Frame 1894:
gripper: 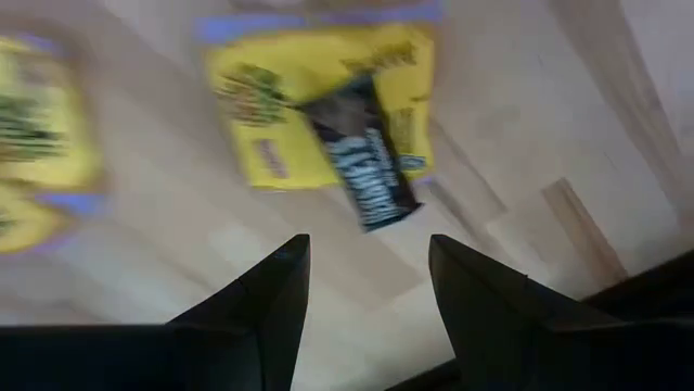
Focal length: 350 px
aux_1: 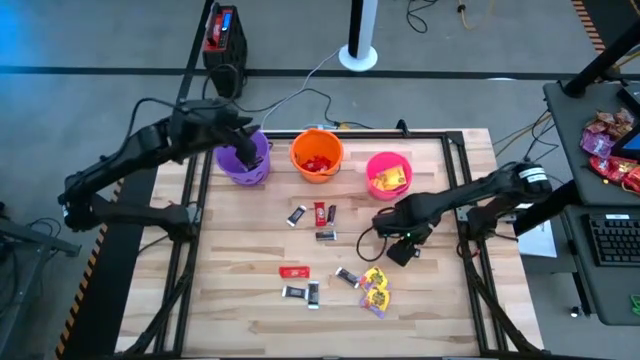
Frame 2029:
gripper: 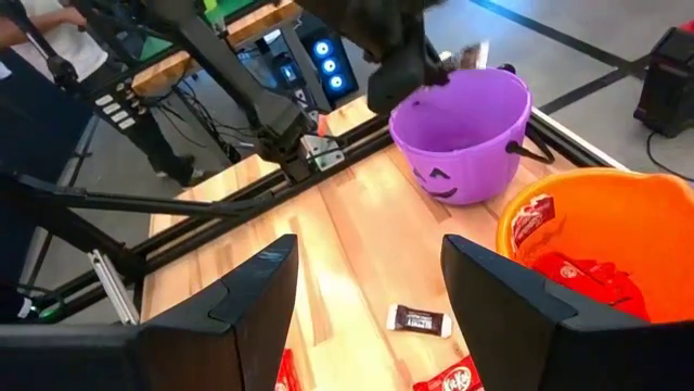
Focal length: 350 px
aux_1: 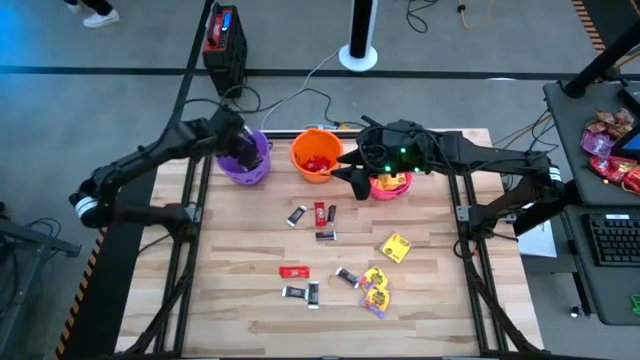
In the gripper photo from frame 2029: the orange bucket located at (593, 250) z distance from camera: 385 mm
